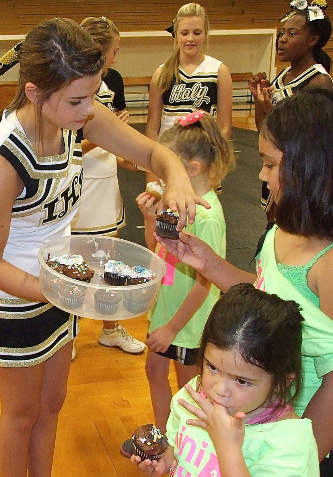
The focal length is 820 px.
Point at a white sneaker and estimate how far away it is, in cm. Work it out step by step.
Pixel: (121, 340)
Opposite edges: (100, 333), (144, 348)
Size in the image = sqrt((144 - 100)^2 + (348 - 333)^2) = 46 px
Actual size ≈ 16.9 cm
Distance from the camera = focal length * actual size / size in the image = 820 * 16.9 / 46 = 301.3 cm
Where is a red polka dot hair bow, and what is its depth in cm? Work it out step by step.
Pixel: (189, 118)
Opposite edges: (174, 123), (204, 113)
Size in the image = sqrt((204 - 174)^2 + (123 - 113)^2) = 32 px
Actual size ≈ 9.1 cm
Distance from the camera = focal length * actual size / size in the image = 820 * 9.1 / 32 = 233.2 cm
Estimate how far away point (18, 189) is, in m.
1.868
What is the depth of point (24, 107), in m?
1.895
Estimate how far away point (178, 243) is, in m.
1.979
